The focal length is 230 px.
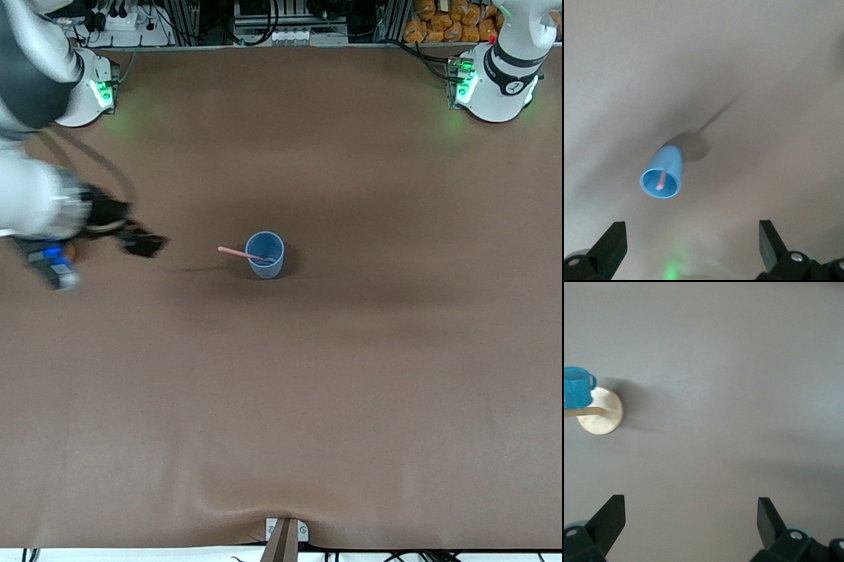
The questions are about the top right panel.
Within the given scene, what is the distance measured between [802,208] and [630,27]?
0.589m

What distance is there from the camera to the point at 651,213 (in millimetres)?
632

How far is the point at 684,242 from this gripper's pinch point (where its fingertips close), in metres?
0.606

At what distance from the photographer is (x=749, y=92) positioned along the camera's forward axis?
0.439 metres

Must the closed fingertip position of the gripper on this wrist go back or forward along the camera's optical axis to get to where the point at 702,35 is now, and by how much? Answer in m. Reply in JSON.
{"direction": "forward", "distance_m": 0.225}

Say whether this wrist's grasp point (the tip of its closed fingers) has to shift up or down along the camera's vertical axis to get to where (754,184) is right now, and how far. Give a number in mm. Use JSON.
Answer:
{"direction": "down", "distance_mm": 52}

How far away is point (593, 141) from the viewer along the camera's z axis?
0.509 meters

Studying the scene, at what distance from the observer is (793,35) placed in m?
0.381

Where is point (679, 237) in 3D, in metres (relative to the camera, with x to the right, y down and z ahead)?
(-0.074, 0.298, 0.691)

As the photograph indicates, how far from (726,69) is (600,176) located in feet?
1.314

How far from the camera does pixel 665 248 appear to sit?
728 mm

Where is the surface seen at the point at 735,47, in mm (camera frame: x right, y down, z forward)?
(55, -164, 396)

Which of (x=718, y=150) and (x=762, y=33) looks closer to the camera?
(x=762, y=33)

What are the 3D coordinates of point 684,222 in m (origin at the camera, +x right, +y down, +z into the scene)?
(-0.058, 0.239, 0.652)

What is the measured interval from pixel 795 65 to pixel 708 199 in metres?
0.385

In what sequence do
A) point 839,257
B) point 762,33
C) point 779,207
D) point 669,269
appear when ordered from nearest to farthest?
point 762,33 → point 779,207 → point 839,257 → point 669,269

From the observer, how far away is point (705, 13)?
371 mm

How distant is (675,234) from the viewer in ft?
2.243

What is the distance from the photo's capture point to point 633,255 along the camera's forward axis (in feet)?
2.488

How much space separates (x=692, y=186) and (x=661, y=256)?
1.124 ft

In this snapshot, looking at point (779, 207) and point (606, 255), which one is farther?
point (779, 207)

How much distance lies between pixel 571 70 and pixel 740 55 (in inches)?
12.48

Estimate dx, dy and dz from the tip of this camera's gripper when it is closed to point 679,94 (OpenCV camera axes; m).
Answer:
(-0.041, -0.151, 0.284)

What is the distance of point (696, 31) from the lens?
0.386 metres

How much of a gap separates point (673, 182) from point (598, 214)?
0.330 meters

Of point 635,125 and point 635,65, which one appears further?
point 635,125

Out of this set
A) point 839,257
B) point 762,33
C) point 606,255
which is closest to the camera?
point 606,255
